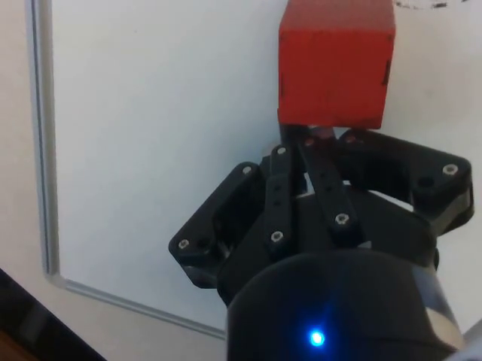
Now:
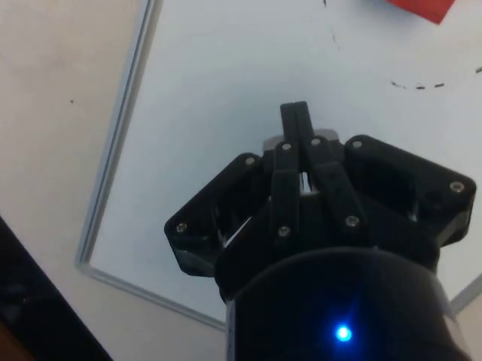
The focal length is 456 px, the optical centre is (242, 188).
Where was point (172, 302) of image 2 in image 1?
[162, 311]
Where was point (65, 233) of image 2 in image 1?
[25, 242]
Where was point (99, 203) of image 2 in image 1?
[48, 207]
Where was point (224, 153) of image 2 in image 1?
[181, 131]
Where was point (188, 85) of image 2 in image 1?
[112, 44]
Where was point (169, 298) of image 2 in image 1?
[157, 307]
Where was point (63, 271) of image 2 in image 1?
[37, 283]
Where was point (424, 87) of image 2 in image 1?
[446, 4]
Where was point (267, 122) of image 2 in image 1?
[227, 85]
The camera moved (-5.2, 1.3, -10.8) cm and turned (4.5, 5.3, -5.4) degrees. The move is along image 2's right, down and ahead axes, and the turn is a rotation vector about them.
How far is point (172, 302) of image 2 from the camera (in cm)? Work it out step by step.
Same point in image 1: (162, 311)
Lens distortion: small
Without the rotation = (162, 311) rotated by (-4.5, -5.3, 5.4) degrees = (102, 343)
Parallax in x = 102 - 172 = -70 px
Pixels from centre = 102 - 242 = -140 px
Depth = (focal length × move right - pixels from centre × move ahead) / parallax = (456 × (-5.2) - (-140) × (-10.8)) / (-70) = (-2371.2 - 1512) / (-70) = -3883.2 / (-70) = 55.5 cm
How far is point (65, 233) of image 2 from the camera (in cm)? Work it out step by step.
Same point in image 1: (25, 242)
Lens distortion: small
Without the rotation = (25, 242) rotated by (-4.5, -5.3, 5.4) degrees = (-38, 258)
Parallax in x = -38 - 65 = -103 px
Pixels from centre = -38 - 242 = -280 px
Depth = (focal length × move right - pixels from centre × move ahead) / parallax = (456 × (-5.2) - (-280) × (-10.8)) / (-103) = (-2371.2 - 3024) / (-103) = -5395.2 / (-103) = 52.4 cm
